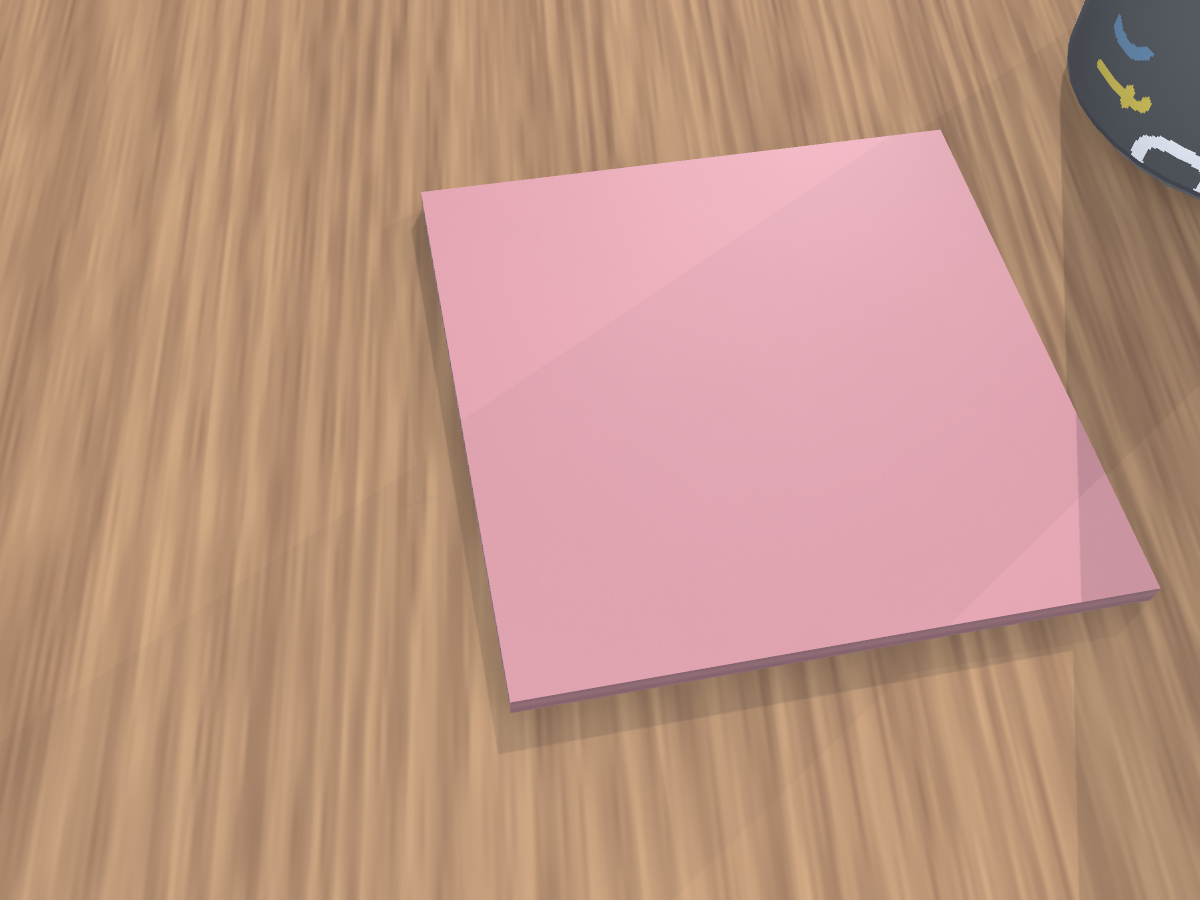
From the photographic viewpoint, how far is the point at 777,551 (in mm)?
190

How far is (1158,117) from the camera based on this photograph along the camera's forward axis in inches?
8.92

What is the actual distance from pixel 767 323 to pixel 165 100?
11.9cm

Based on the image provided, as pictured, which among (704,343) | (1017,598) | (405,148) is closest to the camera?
(1017,598)

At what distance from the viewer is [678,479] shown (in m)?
0.196

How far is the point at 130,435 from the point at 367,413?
3.6cm

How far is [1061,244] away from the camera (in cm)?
23.0

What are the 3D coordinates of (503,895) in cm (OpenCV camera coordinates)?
(-1.2, 5.6, 16.6)

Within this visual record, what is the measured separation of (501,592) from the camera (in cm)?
18.5

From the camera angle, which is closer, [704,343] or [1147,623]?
[1147,623]

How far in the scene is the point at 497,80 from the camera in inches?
9.74

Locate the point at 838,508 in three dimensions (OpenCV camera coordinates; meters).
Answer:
(0.035, 0.009, 0.194)

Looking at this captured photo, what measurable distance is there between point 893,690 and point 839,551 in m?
0.021

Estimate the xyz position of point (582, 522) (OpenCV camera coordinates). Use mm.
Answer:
(-3, 11, 191)

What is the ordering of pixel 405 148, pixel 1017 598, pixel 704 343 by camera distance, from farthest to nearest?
pixel 405 148 → pixel 704 343 → pixel 1017 598

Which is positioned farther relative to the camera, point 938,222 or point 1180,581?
point 938,222

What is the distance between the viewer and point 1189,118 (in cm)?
22.2

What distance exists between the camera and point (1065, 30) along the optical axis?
0.857 ft

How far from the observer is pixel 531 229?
0.729 feet

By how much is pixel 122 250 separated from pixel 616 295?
0.275 ft

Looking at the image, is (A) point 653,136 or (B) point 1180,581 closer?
(B) point 1180,581

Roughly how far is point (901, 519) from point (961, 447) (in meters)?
0.017

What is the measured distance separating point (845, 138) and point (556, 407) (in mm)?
83
